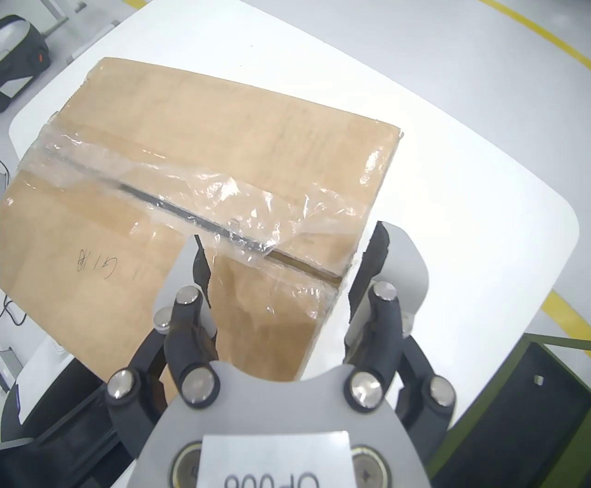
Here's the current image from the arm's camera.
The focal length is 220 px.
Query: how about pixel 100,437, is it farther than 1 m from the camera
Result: No
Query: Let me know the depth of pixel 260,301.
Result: 0.135 m.
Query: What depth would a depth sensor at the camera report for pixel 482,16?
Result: Around 0.471 m.
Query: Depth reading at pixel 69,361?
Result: Close to 0.569 m.
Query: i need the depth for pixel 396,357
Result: Somewhere near 0.063 m.
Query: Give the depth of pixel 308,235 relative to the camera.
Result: Approximately 0.138 m.
